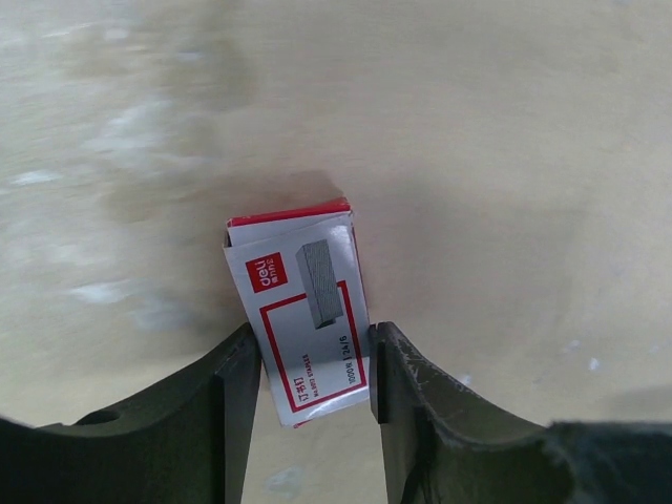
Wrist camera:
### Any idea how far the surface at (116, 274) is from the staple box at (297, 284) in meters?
0.053 m

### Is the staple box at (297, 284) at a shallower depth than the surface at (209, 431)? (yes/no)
no

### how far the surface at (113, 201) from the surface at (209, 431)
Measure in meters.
0.073 m

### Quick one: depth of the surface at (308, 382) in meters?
0.145 m

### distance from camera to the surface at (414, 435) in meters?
0.070 m

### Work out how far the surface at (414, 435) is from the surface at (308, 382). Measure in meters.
0.078 m

